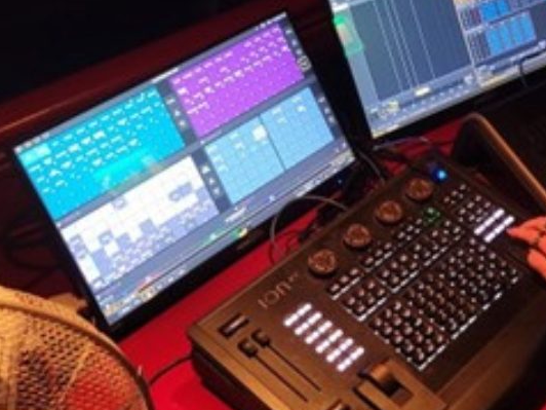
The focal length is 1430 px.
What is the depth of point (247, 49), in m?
1.899
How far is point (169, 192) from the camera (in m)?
1.810
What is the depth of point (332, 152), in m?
2.016
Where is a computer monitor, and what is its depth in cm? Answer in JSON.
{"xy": [183, 169], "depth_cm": 182.3}
